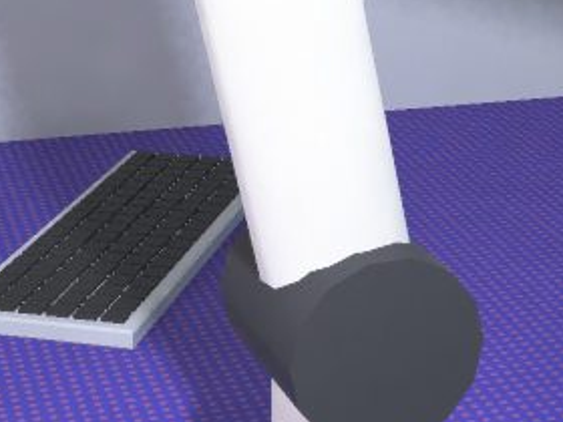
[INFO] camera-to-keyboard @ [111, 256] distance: 1.20 meters
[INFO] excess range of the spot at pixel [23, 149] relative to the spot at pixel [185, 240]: 0.26 meters
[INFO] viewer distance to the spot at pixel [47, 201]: 1.35 meters
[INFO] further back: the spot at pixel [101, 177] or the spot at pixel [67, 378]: the spot at pixel [101, 177]
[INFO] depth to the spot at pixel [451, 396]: 0.74 meters
